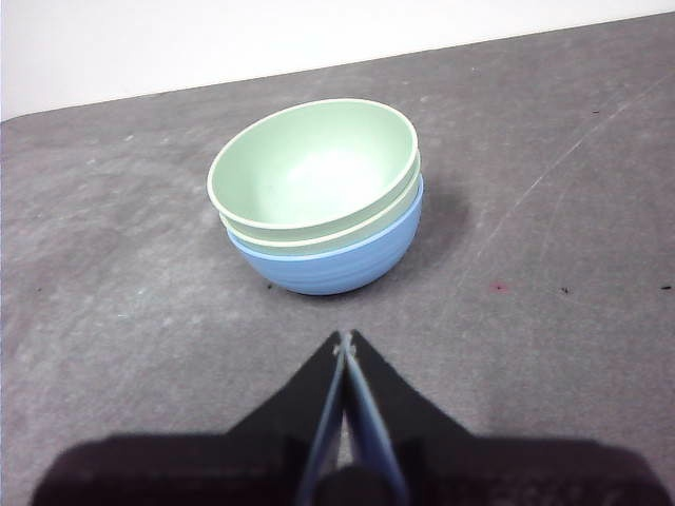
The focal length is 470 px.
Q1. Tell me the distance from the viewpoint to pixel (253, 78). Tell me briefly.
A1. The range from the camera to pixel (253, 78) is 79.2cm.

Q2. Pick the nearer of pixel (278, 397) and pixel (438, 279). Tell me briefly.
A2. Between pixel (438, 279) and pixel (278, 397), the nearer to the camera turns out to be pixel (278, 397).

Q3. Pixel (373, 332) is less than 60cm from camera, true?
A3. Yes.

